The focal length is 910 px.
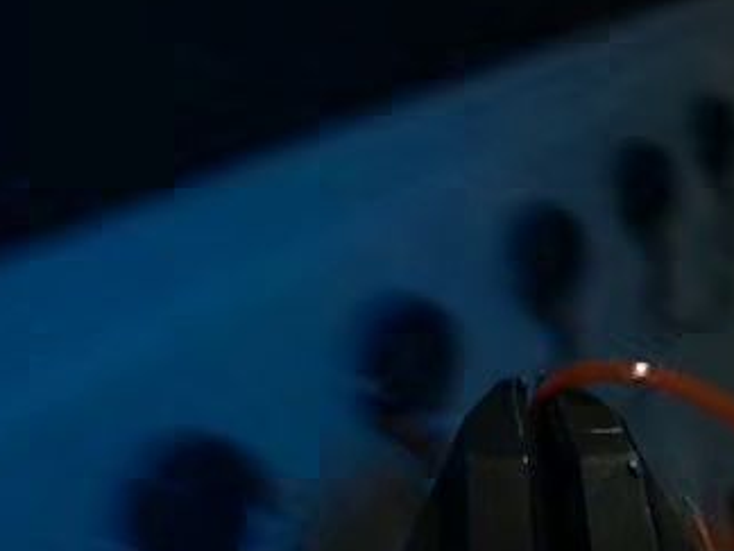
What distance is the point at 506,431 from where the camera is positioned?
9.3 centimetres

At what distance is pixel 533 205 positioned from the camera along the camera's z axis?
200mm

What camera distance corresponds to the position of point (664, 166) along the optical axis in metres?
0.238

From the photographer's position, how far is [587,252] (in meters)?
0.211

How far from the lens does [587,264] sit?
21.1 cm

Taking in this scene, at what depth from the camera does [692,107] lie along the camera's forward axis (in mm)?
245

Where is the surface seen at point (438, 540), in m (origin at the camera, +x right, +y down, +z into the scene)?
(0.007, 0.025, 0.084)

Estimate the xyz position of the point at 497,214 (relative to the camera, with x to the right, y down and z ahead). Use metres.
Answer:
(0.028, -0.013, 0.192)

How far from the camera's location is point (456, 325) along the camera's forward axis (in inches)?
7.07

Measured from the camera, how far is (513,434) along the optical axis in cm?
9.3

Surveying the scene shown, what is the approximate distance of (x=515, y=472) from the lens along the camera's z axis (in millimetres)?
88

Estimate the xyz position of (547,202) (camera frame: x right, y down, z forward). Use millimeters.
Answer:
(41, -16, 203)
